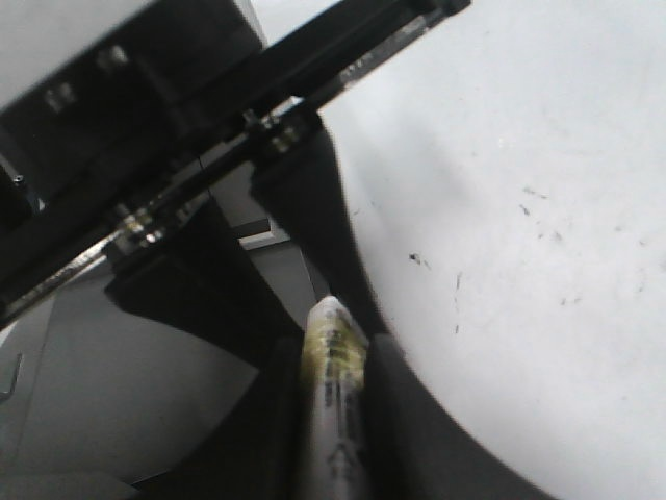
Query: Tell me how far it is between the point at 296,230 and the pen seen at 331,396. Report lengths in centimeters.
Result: 4.7 centimeters
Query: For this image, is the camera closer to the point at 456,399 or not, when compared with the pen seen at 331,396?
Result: No
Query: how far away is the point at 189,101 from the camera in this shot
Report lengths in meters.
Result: 0.113 meters
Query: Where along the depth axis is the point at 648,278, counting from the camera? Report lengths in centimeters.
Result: 17.9 centimeters
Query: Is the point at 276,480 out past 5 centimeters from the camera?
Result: Yes
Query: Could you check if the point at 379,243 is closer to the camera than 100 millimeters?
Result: No
